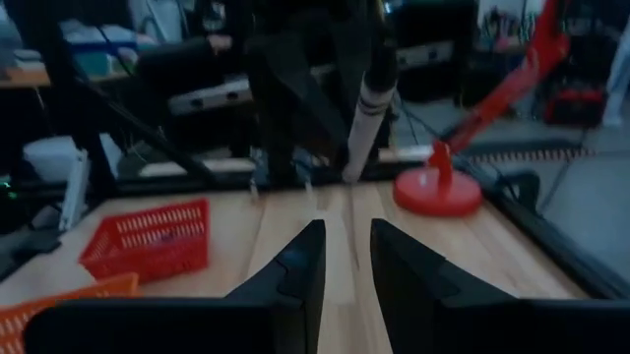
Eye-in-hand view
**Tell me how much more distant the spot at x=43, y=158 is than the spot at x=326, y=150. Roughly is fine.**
1.3 meters

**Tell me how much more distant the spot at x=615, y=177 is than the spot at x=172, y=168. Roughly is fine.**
1.6 meters

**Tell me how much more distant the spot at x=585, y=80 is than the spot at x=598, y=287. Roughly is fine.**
3.0 meters

